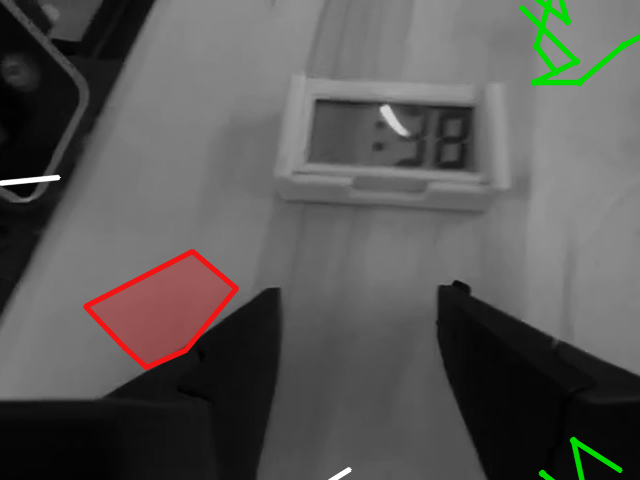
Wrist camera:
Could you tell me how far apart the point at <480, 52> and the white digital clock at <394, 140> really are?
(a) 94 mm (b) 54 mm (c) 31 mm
(b) 54 mm
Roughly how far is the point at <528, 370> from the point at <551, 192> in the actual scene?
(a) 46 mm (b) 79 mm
(b) 79 mm
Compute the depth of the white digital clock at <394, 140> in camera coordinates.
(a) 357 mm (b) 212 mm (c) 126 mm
(c) 126 mm
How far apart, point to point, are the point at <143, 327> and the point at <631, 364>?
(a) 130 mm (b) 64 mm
(a) 130 mm
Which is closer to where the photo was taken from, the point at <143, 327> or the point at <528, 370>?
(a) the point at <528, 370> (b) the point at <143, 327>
(a) the point at <528, 370>
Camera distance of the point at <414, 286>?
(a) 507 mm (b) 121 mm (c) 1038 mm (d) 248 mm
(b) 121 mm
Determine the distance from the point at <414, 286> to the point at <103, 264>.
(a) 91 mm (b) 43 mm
(a) 91 mm
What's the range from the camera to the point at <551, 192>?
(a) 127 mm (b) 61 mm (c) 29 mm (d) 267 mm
(a) 127 mm
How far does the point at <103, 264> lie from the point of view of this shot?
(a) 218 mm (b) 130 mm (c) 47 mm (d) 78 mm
(b) 130 mm
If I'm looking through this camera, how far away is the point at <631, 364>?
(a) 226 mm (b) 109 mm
(b) 109 mm
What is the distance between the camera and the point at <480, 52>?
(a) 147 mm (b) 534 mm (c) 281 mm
(a) 147 mm
